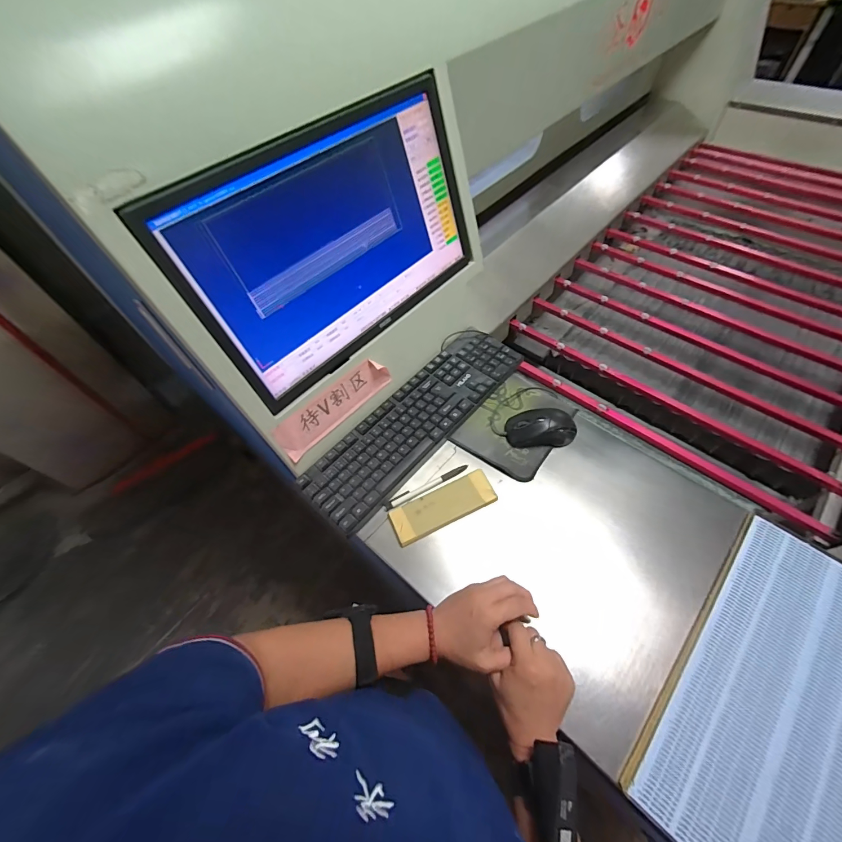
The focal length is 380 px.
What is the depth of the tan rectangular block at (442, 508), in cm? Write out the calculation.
Opposite edges: (393, 530), (489, 482)
Actual size ≈ 15.3 cm
Size in the image = √((489 - 393)² + (530 - 482)²) = 107 px
Depth = focal length × actual size / size in the image = 380 × 15.3 / 107 = 54.3 cm
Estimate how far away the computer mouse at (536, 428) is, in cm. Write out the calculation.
Opposite edges: (504, 429), (577, 428)
Actual size ≈ 11.5 cm
Size in the image = √((577 - 504)² + (429 - 428)²) = 73 px
Depth = focal length × actual size / size in the image = 380 × 11.5 / 73 = 59.9 cm
